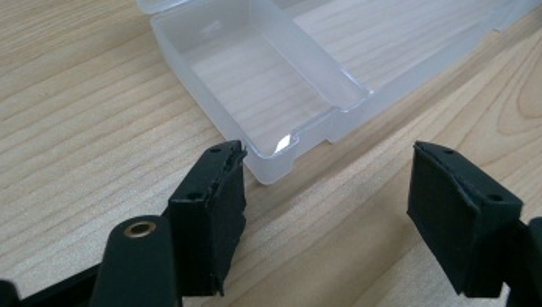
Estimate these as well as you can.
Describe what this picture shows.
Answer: Two black gripper fingers are held open near the corner of a clear, divided plastic container resting on a wood-grain surface.
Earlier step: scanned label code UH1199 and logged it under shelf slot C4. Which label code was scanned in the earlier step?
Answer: The label code scanned was UH1199.
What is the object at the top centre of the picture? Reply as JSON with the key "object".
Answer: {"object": "translucent plastic box with compartments"}
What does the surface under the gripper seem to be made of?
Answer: It seems to be made of light-coloured wood or a wood-look laminate.
Looking at this photo, what's the depth of the box @ 276,70? Say it as you would aloud.
Answer: Fourteen centimetres.
